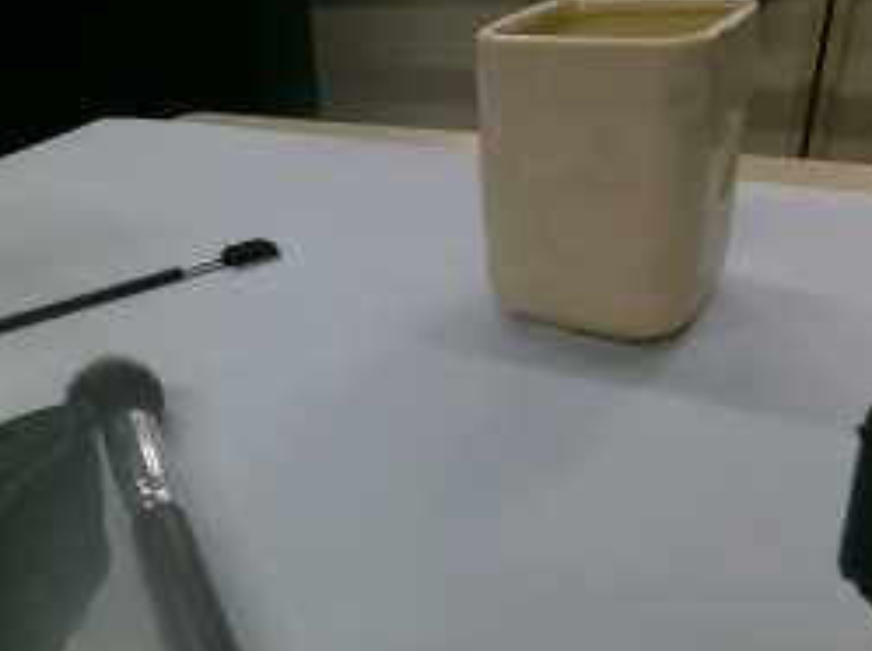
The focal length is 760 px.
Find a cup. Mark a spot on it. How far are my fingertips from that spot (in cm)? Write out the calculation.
Where the fingertips would meet: pixel (461, 421), depth ≈ 11.2 cm
Cup: pixel (611, 71), depth ≈ 23.2 cm
Forward = object depth - fingertip depth = 23.2 - 11.2 = 12.0 cm
Right of the fingertips ≈ 5.5 cm
Down from the fingertips ≈ -10.0 cm
Distance = sqrt(forward^2 + right^2 + down^2) = sqrt(12.0^2 + 5.5^2 + (-10.0)^2) = 16.6 cm
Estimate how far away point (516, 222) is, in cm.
28.1
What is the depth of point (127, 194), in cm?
50.2
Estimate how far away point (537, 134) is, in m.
0.256
